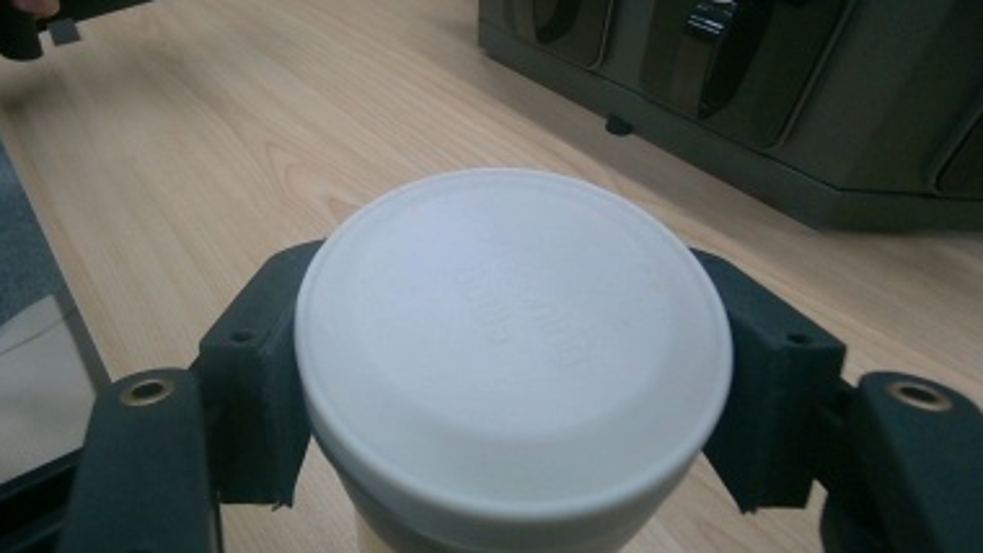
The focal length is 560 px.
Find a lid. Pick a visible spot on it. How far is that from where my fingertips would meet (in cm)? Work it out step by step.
Where the fingertips would meet: pixel (486, 276), depth ≈ 11.2 cm
Lid: pixel (513, 339), depth ≈ 7.4 cm
Ahead = object depth - fingertip depth = 7.4 - 11.2 = -3.8 cm
Right of the fingertips ≈ 0.1 cm
Down from the fingertips ≈ 0.6 cm
Straight-line distance = √(ahead² + right² + down²) = √((-3.8)² + 0.1² + 0.6²) = 3.8 cm
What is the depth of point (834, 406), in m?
0.07
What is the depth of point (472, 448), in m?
0.06
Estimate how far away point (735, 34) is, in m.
0.26
